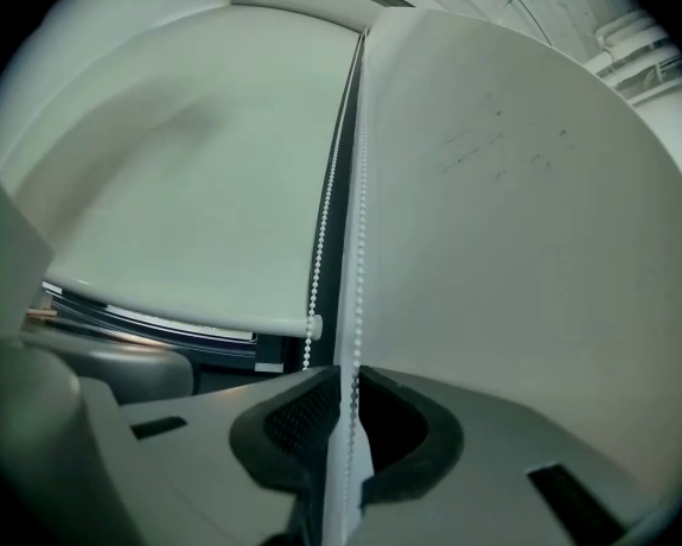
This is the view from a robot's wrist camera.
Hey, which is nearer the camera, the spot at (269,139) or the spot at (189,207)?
spot at (189,207)
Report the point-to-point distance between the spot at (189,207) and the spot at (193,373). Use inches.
7
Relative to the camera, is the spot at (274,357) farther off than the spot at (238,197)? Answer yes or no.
yes
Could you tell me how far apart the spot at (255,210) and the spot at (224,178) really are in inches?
2
